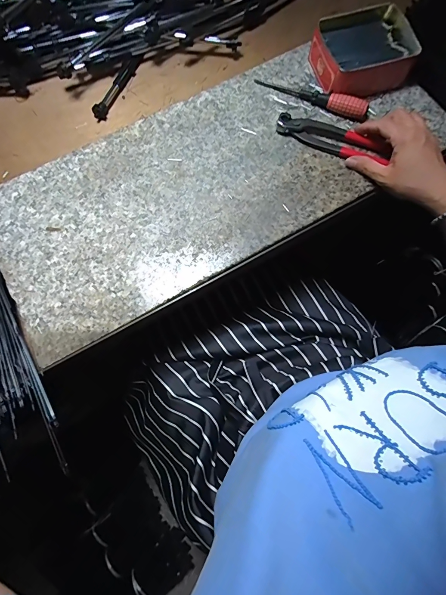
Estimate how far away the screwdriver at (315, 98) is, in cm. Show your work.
Edge pixels: (254, 82), (375, 113)
True size parallel to the image plane ≈ 17.4 cm
Size in pixels = √((375 - 254)² + (113 - 82)²) = 125 px
Focal length ≈ 310 px
Distance = focal length × true size / size in pixels = 310 × 17.4 / 125 = 43.2 cm
